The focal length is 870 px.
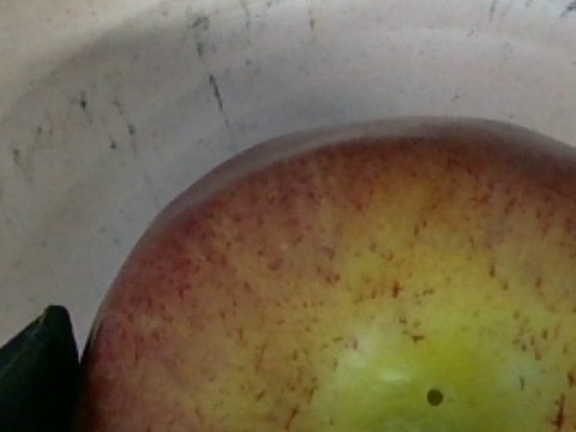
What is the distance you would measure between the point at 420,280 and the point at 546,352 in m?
0.012

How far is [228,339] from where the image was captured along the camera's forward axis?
77 mm

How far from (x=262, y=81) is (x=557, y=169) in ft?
0.252

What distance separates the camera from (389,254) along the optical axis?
7.6 centimetres

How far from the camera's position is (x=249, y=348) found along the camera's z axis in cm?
7.6

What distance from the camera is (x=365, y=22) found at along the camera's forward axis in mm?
153

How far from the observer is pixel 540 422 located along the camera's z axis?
73 millimetres

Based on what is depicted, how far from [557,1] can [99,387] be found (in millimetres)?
111

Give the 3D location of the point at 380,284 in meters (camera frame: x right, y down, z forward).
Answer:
(0.008, 0.006, 0.075)

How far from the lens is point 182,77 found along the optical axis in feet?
0.483

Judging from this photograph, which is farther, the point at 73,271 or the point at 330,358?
the point at 73,271

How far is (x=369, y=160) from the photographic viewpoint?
8.1cm

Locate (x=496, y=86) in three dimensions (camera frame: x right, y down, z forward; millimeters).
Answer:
(37, -23, 154)

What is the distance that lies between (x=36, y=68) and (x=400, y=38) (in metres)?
0.062

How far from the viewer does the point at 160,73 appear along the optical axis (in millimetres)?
147

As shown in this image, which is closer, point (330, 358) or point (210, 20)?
point (330, 358)

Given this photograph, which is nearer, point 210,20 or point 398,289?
point 398,289

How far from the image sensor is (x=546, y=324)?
74 millimetres

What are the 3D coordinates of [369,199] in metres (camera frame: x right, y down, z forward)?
(0.007, -0.002, 0.078)

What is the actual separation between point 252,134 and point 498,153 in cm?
7.2

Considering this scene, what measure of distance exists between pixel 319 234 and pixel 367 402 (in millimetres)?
15
